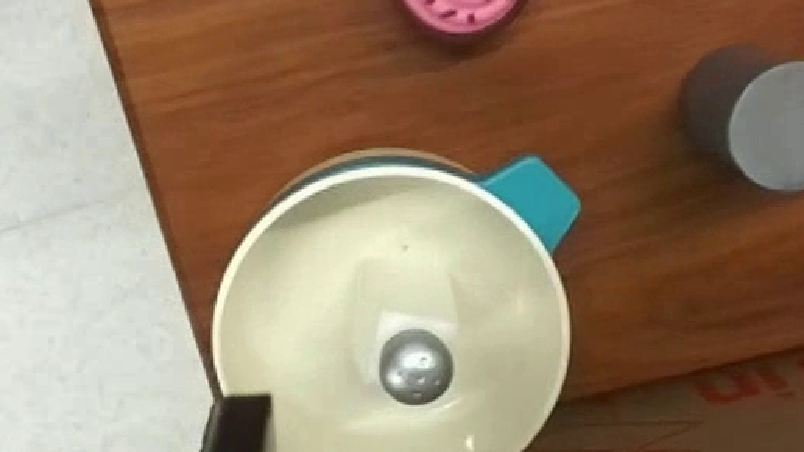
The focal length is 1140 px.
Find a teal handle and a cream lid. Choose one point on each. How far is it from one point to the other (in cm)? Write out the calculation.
Teal handle: pixel (536, 201), depth ≈ 38.8 cm
Cream lid: pixel (387, 264), depth ≈ 42.4 cm
Difference across the image ≈ 5.4 cm
Depth difference = 42.4 - 38.8 = 3.6 cm
Straight-line distance = √(difference across the image² + depth difference²) = √(5.4² + 3.6²) = 6.5 cm
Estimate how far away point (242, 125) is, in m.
0.435
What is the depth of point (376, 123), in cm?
43.4
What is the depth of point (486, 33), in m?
0.391
